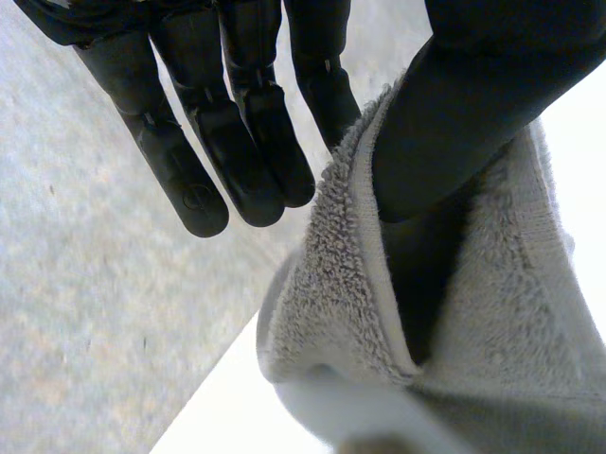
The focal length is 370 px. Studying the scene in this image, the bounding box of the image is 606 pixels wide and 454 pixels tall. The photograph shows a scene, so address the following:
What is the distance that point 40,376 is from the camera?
0.436 meters

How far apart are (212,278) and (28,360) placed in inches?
9.28

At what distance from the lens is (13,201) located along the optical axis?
0.446 metres

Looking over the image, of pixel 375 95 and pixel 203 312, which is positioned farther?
pixel 375 95

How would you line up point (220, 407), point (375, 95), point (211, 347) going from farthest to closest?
point (375, 95) > point (211, 347) > point (220, 407)

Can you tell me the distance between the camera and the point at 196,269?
1.763ft

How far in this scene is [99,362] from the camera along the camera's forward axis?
46.6cm

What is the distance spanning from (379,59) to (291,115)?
0.262 metres

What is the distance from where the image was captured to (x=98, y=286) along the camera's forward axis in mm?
477

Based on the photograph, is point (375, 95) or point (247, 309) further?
point (375, 95)

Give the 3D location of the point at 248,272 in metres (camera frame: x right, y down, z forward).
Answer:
(-0.085, 0.066, 0.574)

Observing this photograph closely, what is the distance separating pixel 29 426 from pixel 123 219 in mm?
262

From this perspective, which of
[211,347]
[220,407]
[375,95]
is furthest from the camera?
[375,95]

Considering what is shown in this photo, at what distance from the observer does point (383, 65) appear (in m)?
0.764

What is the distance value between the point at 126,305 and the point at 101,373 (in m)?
0.086

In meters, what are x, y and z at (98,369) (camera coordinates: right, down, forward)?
(-0.258, 0.176, 0.465)

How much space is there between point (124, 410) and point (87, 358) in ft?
0.267

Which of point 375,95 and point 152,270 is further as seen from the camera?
point 375,95

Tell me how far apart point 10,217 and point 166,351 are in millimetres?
252

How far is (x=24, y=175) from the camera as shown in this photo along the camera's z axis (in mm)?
453

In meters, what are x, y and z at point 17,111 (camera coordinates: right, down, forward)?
(-0.357, -0.149, 0.459)

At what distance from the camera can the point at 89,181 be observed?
1.596ft

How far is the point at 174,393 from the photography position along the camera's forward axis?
0.503 meters
